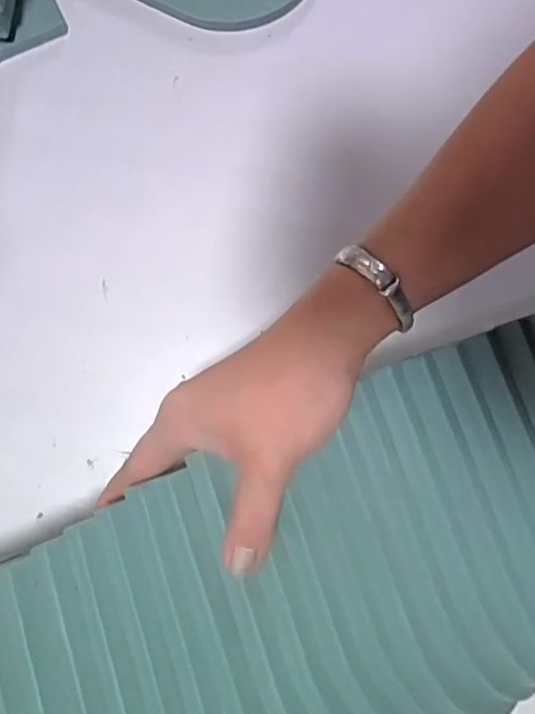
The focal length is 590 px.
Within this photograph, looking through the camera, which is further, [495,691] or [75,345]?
[75,345]

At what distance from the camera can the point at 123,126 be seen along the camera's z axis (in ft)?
1.362

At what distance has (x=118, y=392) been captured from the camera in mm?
393

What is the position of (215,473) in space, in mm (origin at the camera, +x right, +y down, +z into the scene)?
(-26, 52, 279)

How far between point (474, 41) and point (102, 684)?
509mm

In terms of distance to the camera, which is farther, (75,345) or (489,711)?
(75,345)

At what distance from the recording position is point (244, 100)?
425mm

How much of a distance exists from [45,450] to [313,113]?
1.019 feet

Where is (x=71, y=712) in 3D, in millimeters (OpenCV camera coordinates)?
(-88, 155, 269)

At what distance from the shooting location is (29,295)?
1.286 ft

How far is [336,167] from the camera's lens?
0.436m

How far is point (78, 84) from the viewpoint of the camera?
415 mm

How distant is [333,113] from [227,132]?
8.4 cm

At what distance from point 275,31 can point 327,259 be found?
176 mm

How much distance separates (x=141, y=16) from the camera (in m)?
0.418

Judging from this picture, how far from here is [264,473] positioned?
0.255 meters

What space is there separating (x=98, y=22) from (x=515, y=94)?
1.057ft

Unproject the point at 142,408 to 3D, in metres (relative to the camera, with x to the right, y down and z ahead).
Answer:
(-0.085, 0.032, 0.393)

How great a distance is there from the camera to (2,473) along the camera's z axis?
1.272ft

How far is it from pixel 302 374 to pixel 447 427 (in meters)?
0.082
